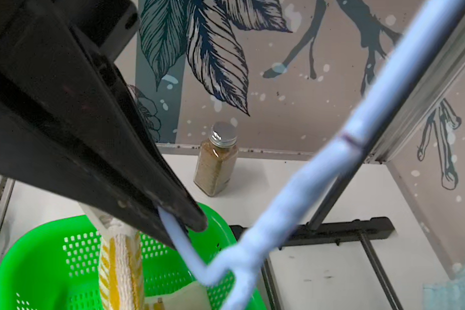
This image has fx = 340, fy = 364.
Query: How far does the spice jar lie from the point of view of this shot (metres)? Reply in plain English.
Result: 0.516 m.
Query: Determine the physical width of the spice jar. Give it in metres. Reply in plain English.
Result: Maybe 0.058 m.
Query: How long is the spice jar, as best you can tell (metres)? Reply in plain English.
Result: Somewhere around 0.118 m.
